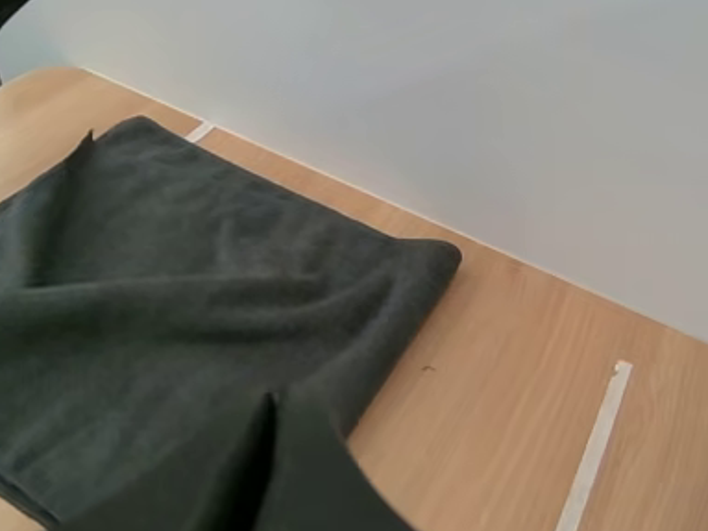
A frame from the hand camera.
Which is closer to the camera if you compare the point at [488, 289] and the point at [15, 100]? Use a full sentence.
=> Looking at the point at [488, 289] and the point at [15, 100], what sits nearer the lens is the point at [488, 289].
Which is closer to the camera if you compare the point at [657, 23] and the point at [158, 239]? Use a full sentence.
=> Looking at the point at [657, 23] and the point at [158, 239], what sits nearer the lens is the point at [657, 23].
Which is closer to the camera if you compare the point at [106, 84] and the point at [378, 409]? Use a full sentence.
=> Looking at the point at [106, 84] and the point at [378, 409], what sits nearer the lens is the point at [378, 409].
